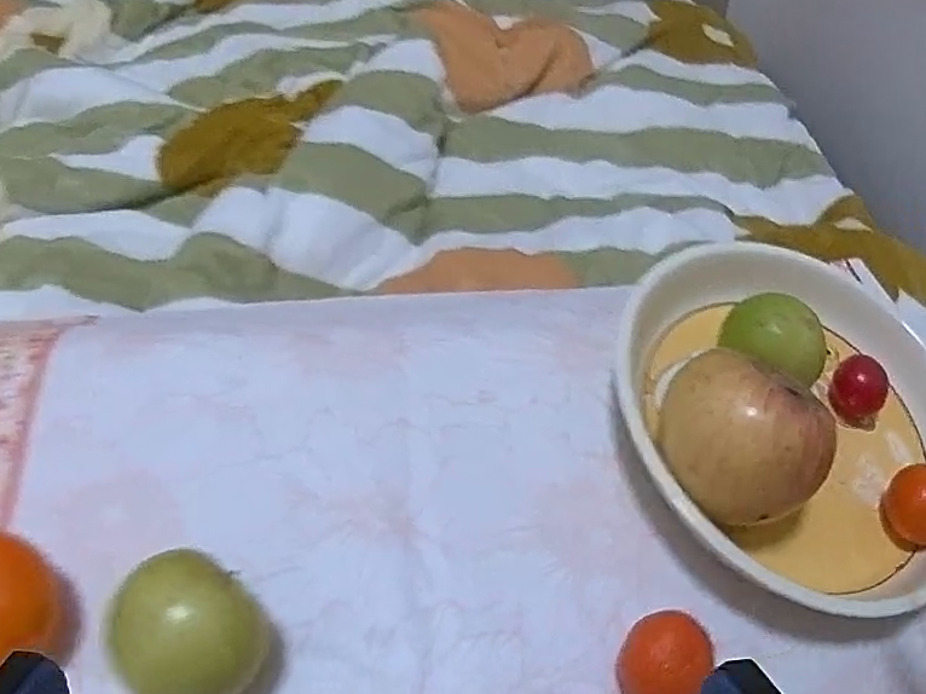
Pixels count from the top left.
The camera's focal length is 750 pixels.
Prompt: If this photo were flipped top-to-bottom, on which side would the apple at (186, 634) appear, left or right?
Response: left

Prompt: Which way should a virtual pan shift the view, right or left, so that the apple drifts toward the centre?
Response: left

